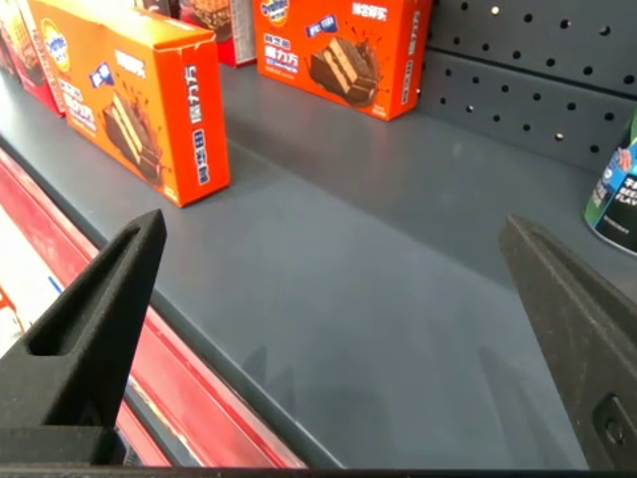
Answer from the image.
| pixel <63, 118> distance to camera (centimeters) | 34 |
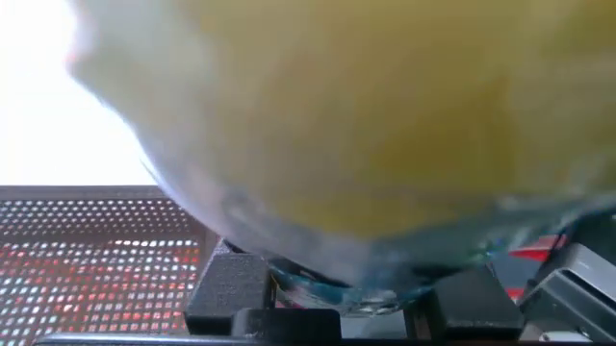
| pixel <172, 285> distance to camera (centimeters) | 37 |
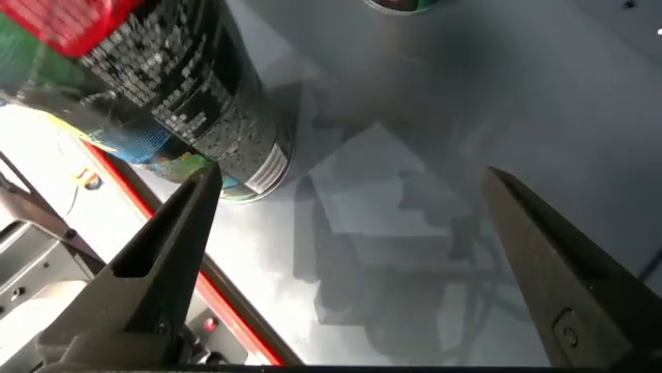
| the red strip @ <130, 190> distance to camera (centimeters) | 22 |
